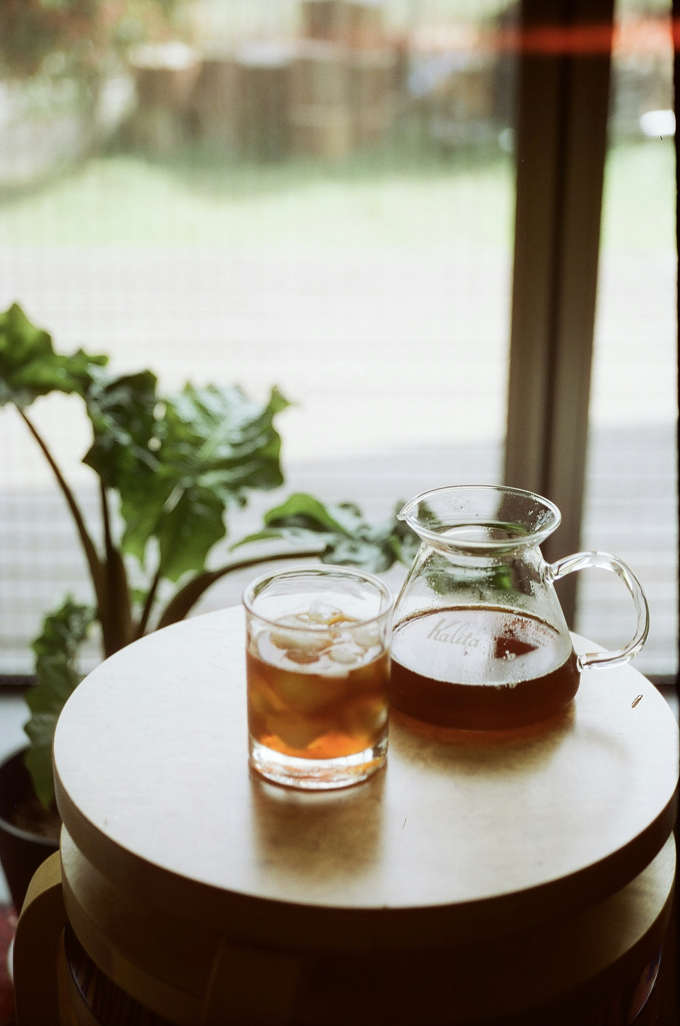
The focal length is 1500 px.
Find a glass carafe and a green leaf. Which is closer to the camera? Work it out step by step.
Glass carafe: pixel (490, 612), depth ≈ 78.4 cm
Green leaf: pixel (52, 686), depth ≈ 113.5 cm
Compare the depths: 78.4 < 113.5
Closer to the camera: glass carafe
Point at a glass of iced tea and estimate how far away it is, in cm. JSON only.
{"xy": [317, 675], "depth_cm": 69.0}
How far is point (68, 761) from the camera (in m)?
0.731
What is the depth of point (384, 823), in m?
0.686
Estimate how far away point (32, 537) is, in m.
1.545
